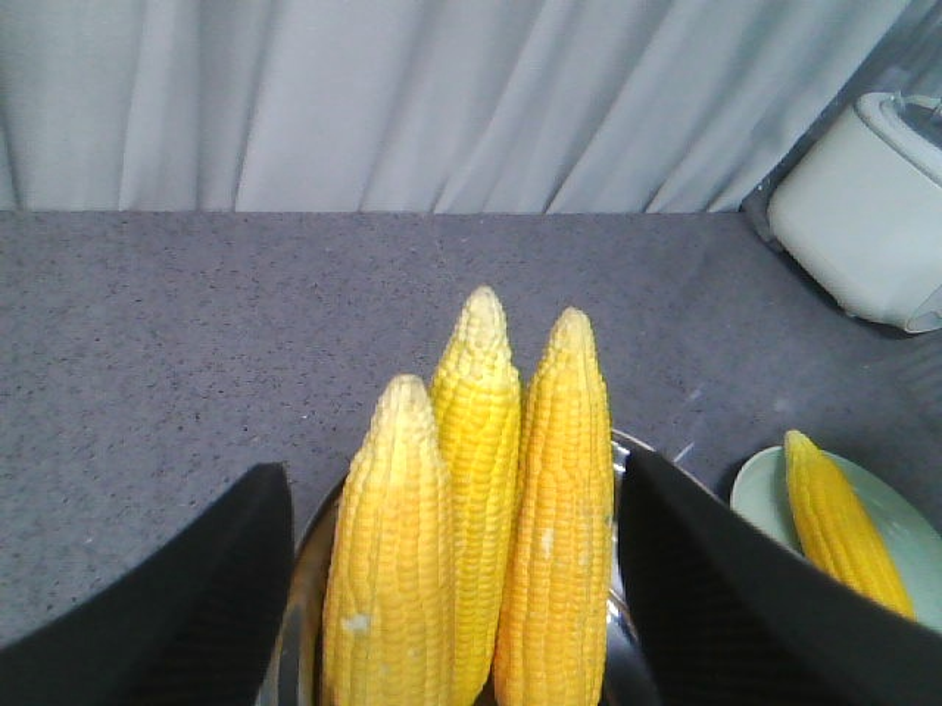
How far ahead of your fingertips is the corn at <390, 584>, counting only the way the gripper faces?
Approx. 10.4cm.

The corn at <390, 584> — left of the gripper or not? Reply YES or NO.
YES.

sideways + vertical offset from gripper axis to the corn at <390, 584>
2.1cm left; 10.7cm down.

